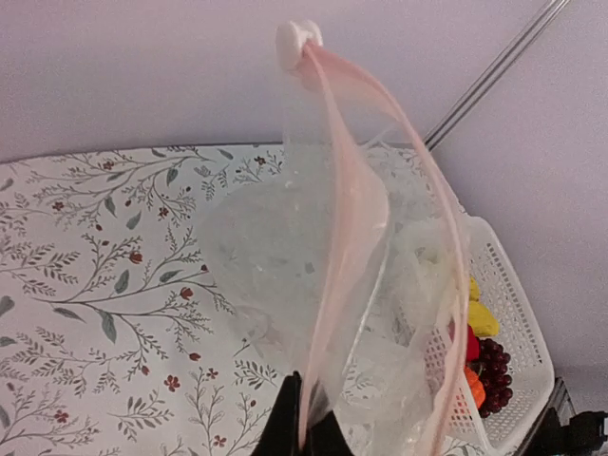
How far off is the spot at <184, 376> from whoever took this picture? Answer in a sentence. As far as I can tell, the spot at <184, 376> is 30.2 centimeters from the camera.
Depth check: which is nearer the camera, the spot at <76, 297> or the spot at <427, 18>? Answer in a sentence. The nearer to the camera, of the spot at <76, 297> and the spot at <427, 18>, is the spot at <76, 297>.
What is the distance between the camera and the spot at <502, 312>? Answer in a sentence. From the lens, the spot at <502, 312> is about 49.4 centimeters away.
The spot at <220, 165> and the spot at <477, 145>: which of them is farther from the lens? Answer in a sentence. Of the spot at <220, 165> and the spot at <477, 145>, the one with the larger depth is the spot at <477, 145>.
